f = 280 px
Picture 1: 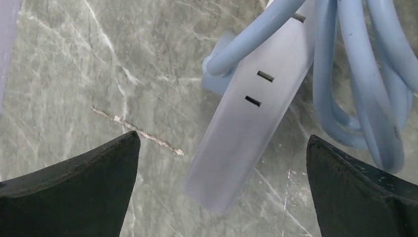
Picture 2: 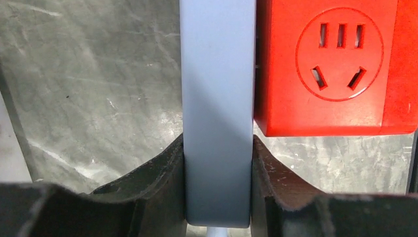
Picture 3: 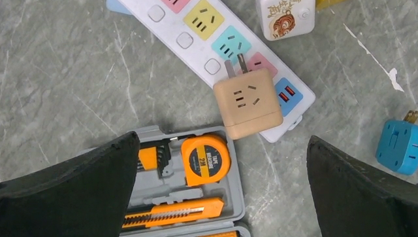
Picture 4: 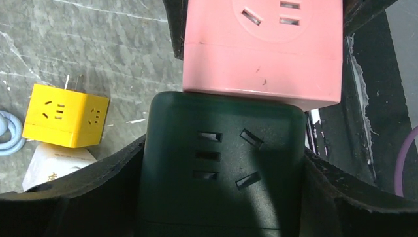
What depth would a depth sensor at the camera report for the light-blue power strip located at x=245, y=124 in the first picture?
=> That's 0.134 meters.
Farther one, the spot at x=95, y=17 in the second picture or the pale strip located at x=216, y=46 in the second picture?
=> The spot at x=95, y=17 in the second picture is deeper.
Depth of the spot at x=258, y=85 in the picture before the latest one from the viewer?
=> Around 0.262 meters.
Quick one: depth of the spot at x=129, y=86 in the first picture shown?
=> The camera is 0.259 meters from the spot at x=129, y=86 in the first picture shown.
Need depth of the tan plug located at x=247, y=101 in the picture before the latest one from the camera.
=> Maybe 0.264 meters.
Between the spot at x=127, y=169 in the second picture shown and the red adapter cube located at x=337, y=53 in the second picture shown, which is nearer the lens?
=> Going with the red adapter cube located at x=337, y=53 in the second picture shown.
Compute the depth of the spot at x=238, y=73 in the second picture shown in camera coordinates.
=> 0.098 meters, roughly.
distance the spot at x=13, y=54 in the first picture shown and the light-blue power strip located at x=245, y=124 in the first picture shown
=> I get 0.295 meters.
